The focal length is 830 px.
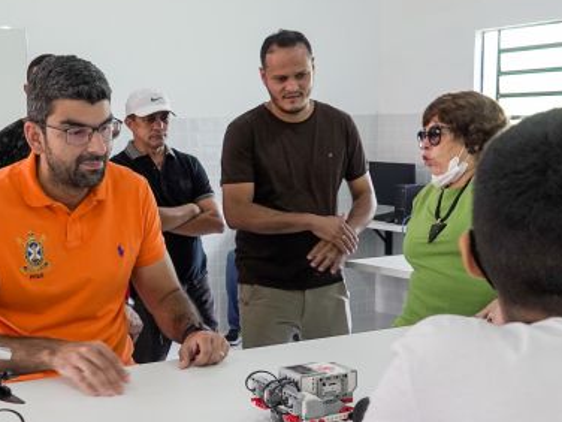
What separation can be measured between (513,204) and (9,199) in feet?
4.89

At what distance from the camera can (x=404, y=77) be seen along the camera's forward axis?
653cm

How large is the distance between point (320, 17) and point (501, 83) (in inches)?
54.8

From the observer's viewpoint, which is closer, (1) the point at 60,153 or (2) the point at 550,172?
(2) the point at 550,172

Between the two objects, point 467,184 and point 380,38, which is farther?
point 380,38

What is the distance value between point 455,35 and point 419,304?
3.84 meters

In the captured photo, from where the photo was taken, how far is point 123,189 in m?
2.43

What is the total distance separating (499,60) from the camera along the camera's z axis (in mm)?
6023

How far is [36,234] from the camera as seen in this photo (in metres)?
2.19

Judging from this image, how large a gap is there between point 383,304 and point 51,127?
13.8 ft

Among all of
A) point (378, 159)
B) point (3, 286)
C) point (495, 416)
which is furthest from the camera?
point (378, 159)

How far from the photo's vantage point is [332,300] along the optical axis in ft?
11.5

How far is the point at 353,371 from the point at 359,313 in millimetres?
4767

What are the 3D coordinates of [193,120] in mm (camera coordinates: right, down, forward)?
(-607, -620, 5745)

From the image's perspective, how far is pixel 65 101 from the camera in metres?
2.24

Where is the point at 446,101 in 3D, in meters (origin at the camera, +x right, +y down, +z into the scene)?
(0.55, -0.36, 2.86)

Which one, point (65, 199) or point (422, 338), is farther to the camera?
point (65, 199)

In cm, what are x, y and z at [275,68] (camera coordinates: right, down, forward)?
(-3, -58, 343)

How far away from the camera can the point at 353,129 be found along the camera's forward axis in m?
3.68

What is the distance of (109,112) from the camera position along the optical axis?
2309mm

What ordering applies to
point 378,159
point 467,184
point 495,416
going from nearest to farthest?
point 495,416 < point 467,184 < point 378,159

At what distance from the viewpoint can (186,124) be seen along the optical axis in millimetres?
5716

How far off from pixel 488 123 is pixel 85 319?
1462 millimetres
